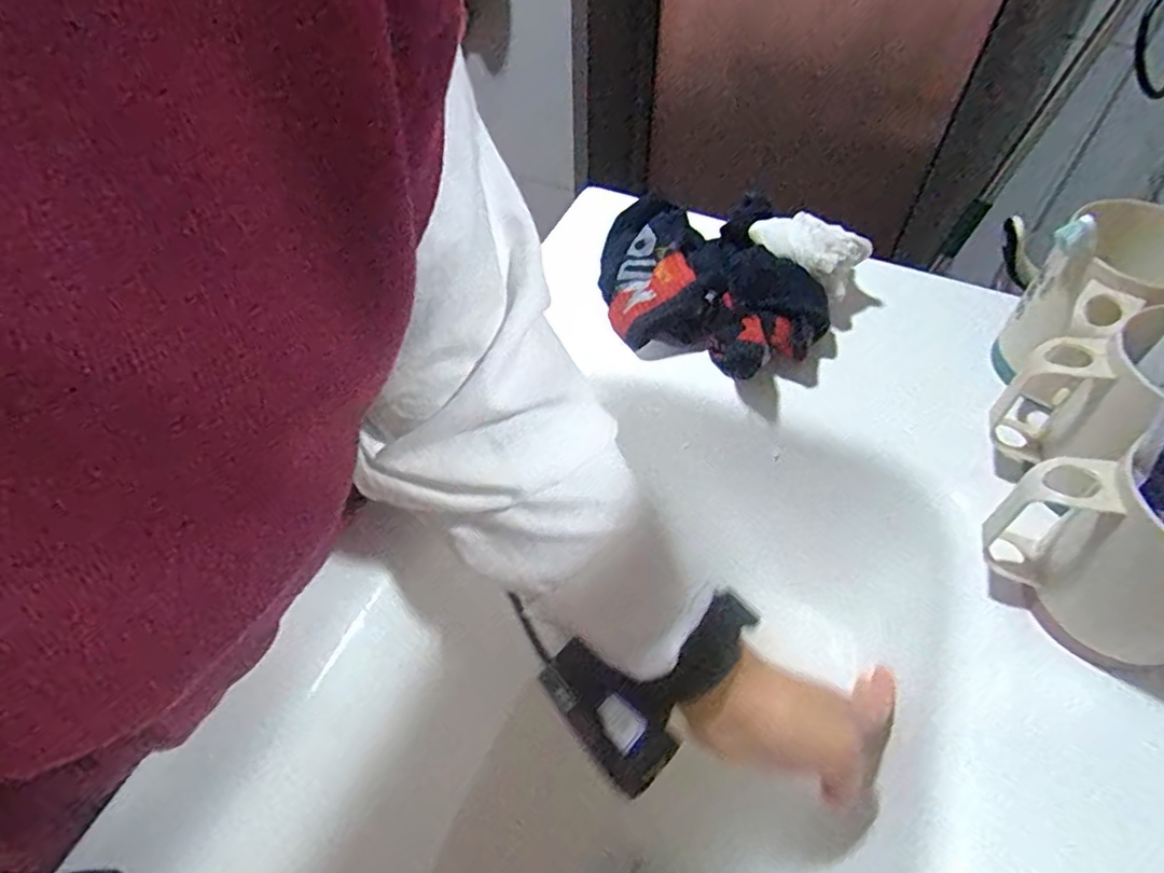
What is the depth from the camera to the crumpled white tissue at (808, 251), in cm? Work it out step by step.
Edge pixels: (752, 224), (845, 294)
Real span across the view ≈ 8.0 cm
Span in the image = sqrt((845 - 752)^2 + (294 - 224)^2) = 116 px
Focal length ≈ 660 px
Depth = focal length * real span / span in the image = 660 * 8.0 / 116 = 45.5 cm
